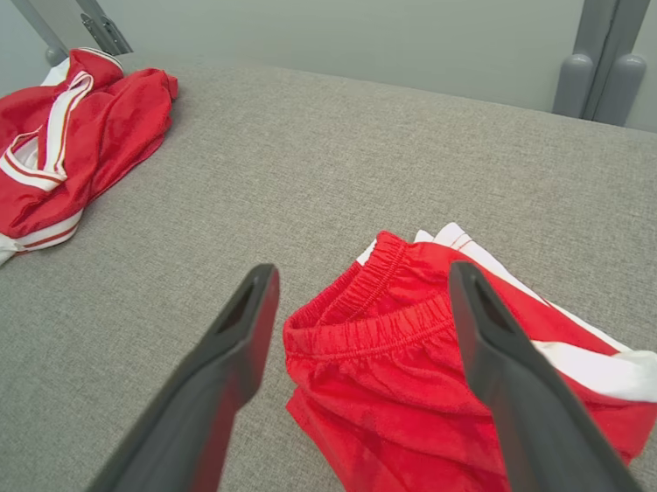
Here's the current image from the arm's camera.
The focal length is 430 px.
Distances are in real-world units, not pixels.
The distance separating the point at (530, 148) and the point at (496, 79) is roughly thirty-five centimetres.
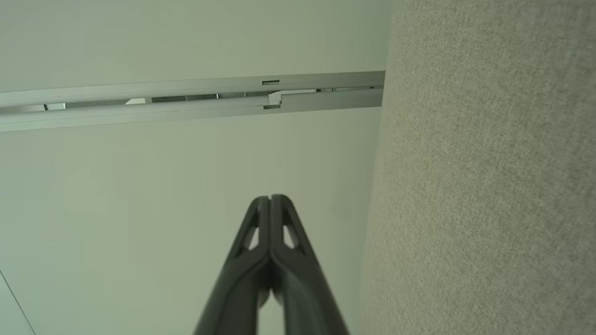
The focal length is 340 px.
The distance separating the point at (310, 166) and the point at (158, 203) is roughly thirty-three centimetres.
